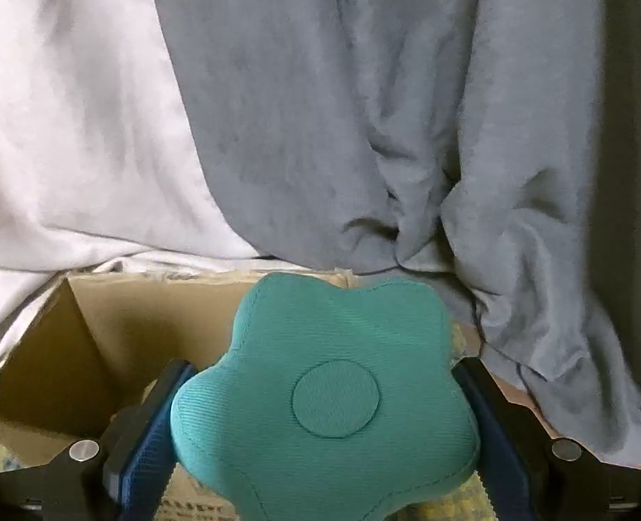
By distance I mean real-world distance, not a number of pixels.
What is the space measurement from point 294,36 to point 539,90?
17.8 centimetres

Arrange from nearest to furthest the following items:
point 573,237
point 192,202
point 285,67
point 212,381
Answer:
1. point 212,381
2. point 285,67
3. point 573,237
4. point 192,202

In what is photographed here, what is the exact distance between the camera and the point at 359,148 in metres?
0.328

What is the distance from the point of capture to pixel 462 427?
0.298 ft

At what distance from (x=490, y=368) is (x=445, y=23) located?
0.344m

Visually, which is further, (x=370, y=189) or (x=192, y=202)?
(x=192, y=202)

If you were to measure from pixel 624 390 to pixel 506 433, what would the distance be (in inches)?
12.87

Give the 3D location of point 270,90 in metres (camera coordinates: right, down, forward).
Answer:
(-0.039, -0.132, 0.313)

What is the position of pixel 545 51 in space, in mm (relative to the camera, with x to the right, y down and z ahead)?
(155, -143, 238)

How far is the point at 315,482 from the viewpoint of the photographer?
0.084m

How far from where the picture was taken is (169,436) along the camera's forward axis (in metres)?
0.090

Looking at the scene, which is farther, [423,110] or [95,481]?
[423,110]

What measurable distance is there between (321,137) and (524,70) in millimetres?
162

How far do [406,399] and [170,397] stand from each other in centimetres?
5.6

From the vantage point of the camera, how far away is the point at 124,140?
1.191 feet

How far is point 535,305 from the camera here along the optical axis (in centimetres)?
37.3

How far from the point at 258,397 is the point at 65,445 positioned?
157 millimetres

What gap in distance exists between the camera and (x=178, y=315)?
315 millimetres

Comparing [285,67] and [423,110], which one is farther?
[423,110]

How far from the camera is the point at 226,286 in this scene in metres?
0.301

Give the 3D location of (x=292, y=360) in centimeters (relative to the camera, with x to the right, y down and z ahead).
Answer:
(-0.7, 2.4, 10.1)

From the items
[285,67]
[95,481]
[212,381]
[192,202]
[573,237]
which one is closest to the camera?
[95,481]

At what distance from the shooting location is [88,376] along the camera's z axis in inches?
12.50
